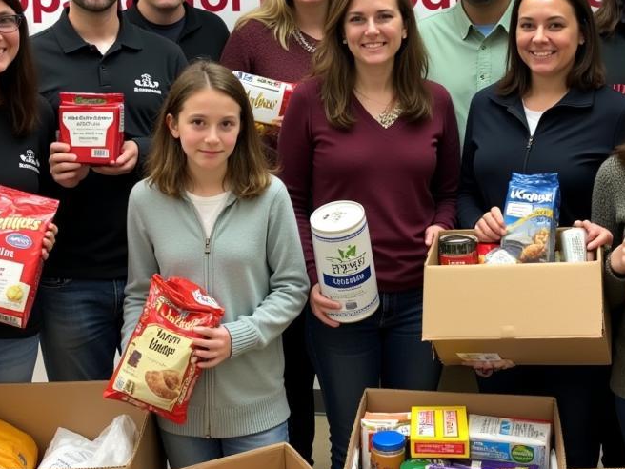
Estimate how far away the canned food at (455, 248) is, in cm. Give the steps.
Endpoints: (437, 248), (478, 248)
True size: about 7.9 cm
Apparent size = 478 - 437 = 41 px
Focal length: about 810 px
Distance = focal length * true size / apparent size = 810 * 7.9 / 41 = 156.1 cm
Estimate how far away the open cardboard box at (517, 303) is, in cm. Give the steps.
Endpoints: (423, 305), (605, 306)
True size: about 31.9 cm
Apparent size = sqrt((605 - 423)^2 + (306 - 305)^2) = 182 px
Distance = focal length * true size / apparent size = 810 * 31.9 / 182 = 142.0 cm
